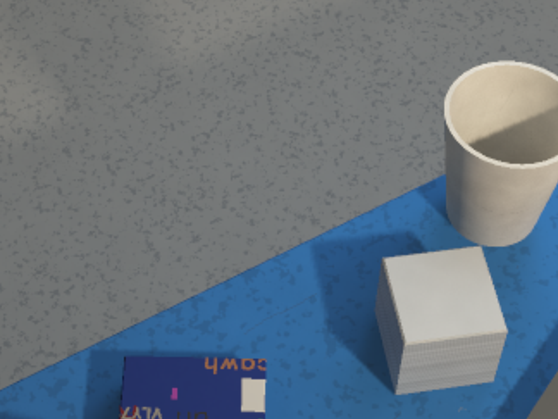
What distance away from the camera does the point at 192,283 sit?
155.1cm

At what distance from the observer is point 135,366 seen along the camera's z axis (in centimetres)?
76.2

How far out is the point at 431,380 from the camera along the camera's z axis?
776 mm

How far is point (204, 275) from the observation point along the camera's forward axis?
5.113 ft

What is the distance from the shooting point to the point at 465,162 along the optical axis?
783 mm

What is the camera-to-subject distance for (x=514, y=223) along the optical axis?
2.696 feet

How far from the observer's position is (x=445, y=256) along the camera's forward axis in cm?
77.3

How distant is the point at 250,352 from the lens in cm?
80.0

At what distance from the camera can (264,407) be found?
29.49 inches
